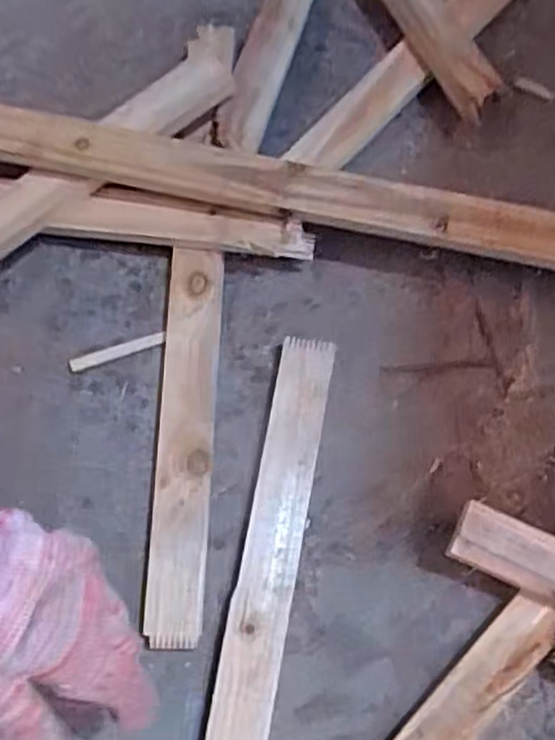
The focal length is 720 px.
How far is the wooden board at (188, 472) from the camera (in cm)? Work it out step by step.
Opposite edges: (198, 250), (171, 649)
True span ≈ 30.2 cm
Apparent span = √((198 - 171)² + (649 - 250)²) = 400 px
Depth = focal length · true span / apparent span = 720 · 30.2 / 400 = 54.4 cm
